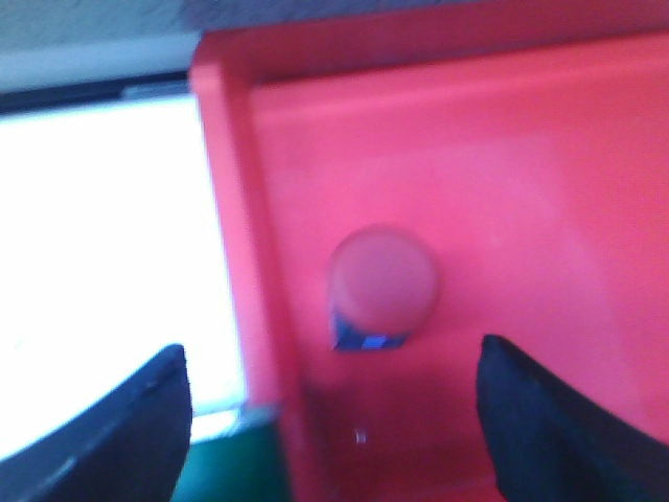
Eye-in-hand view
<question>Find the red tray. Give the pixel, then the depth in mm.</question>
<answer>[235, 209], 221mm</answer>
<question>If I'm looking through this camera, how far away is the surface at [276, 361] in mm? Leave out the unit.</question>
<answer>204</answer>
